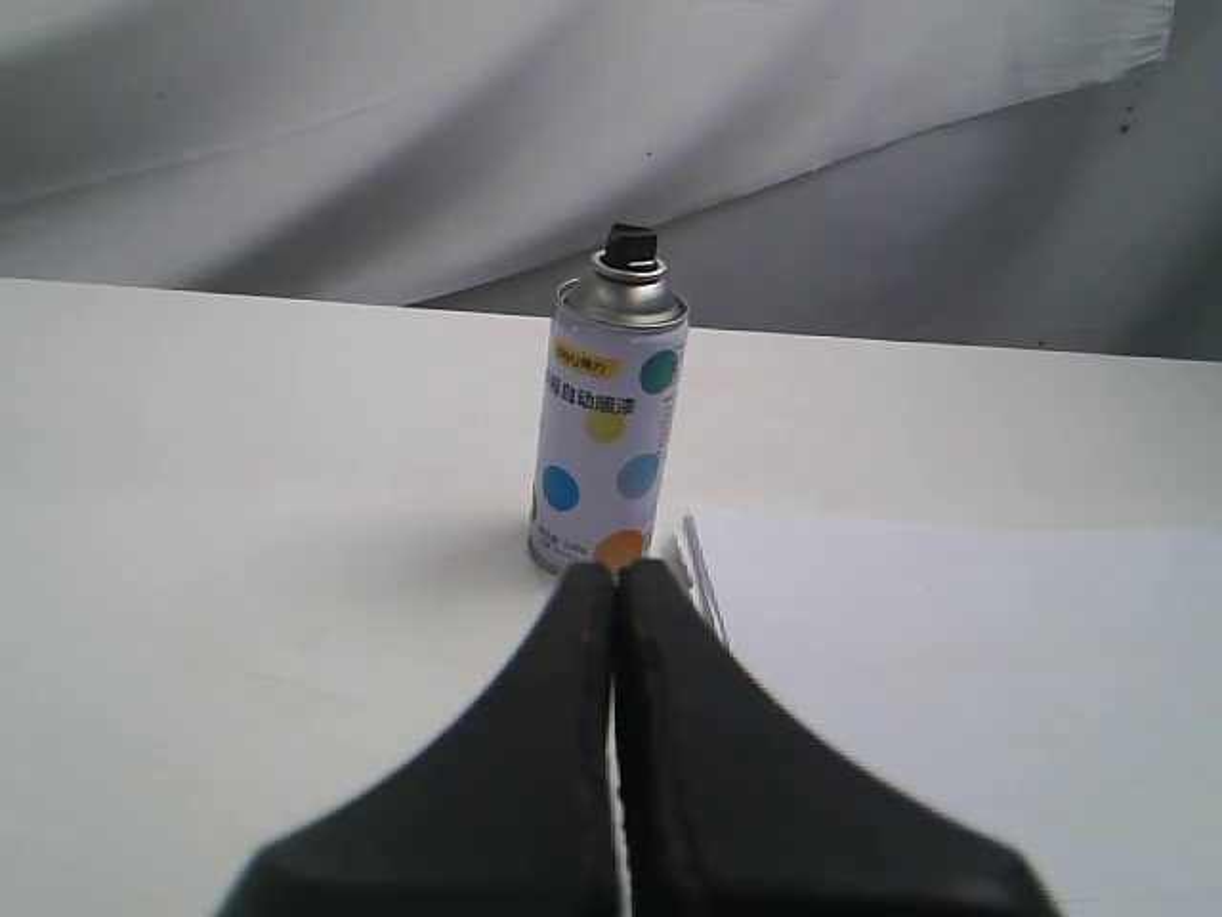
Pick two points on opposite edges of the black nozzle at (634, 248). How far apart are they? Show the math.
True size ≈ 2.0 cm
Endpoints: (606, 244), (655, 252)
Size in pixels = √((655 - 606)² + (252 - 244)²) = 50 px
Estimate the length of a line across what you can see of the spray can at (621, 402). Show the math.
True size ≈ 5.6 cm
Endpoints: (544, 390), (672, 411)
Size in pixels = √((672 - 544)² + (411 - 390)²) = 130 px
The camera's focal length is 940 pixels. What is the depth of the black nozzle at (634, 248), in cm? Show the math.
Distance = focal length · true size / size in pixels = 940 · 2.0 / 50 = 37.6 cm
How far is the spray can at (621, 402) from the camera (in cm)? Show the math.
Distance = focal length · true size / size in pixels = 940 · 5.6 / 130 = 40.5 cm
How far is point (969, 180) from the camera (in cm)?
99.6
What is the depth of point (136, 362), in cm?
57.5
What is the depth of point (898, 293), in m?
1.052
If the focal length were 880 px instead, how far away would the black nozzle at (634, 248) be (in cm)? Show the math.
Distance = focal length · true size / size in pixels = 880 · 2.0 / 50 = 35.2 cm
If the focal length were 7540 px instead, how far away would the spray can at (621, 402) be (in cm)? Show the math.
Distance = focal length · true size / size in pixels = 7540 · 5.6 / 130 = 324.8 cm
